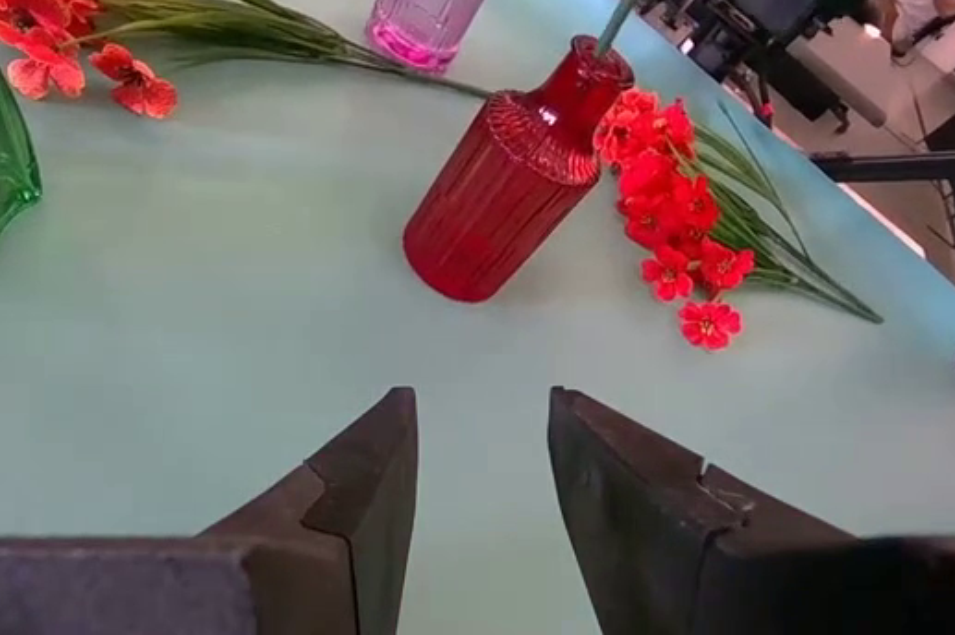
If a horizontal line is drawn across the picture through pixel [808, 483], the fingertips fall above it.
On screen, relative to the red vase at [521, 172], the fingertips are lower.
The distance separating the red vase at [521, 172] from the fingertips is 15 centimeters.
